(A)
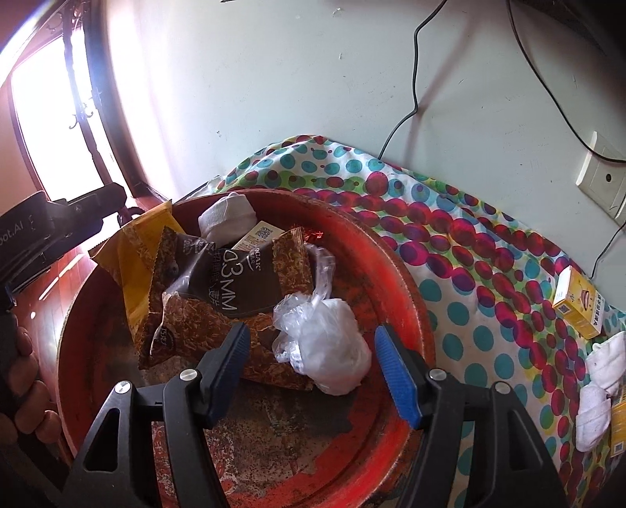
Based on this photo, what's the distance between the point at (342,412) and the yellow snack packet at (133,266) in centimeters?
Best guess: 22.2 cm.
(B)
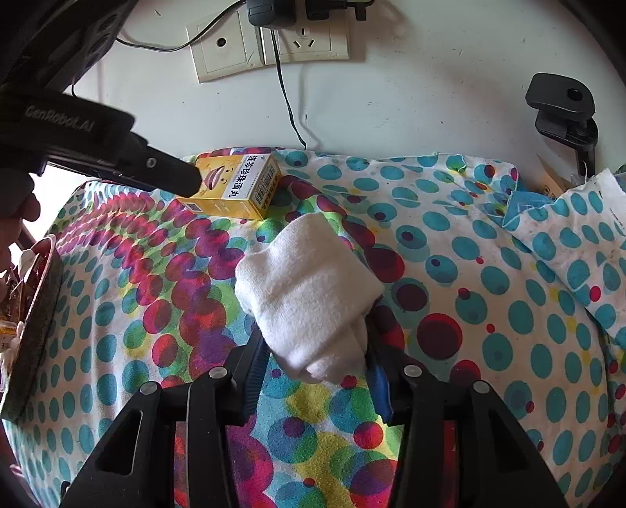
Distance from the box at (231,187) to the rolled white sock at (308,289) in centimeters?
Roughly 12.9 cm.
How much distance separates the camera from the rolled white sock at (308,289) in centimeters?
About 9.3 cm from the camera.
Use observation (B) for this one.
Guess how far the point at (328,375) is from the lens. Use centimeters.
Somewhere near 8.6 cm.
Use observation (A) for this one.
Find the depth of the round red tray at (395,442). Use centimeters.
The camera is 10.2 cm from the round red tray at (395,442).
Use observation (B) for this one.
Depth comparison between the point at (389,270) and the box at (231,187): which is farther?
I think the box at (231,187).
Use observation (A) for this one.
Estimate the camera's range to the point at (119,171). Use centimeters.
Around 133.1 cm.
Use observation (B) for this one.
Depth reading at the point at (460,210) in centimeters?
Maybe 18.2 cm.
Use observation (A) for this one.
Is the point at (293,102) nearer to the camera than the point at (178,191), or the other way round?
the point at (293,102)
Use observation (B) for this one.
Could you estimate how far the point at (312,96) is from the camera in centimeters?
Close to 20.4 cm.
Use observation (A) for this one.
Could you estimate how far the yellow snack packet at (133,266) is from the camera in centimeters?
I'd estimate 18.5 cm.
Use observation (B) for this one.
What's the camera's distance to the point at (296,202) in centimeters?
That's 19.7 cm.
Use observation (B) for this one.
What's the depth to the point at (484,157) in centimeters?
About 20.4 cm from the camera.
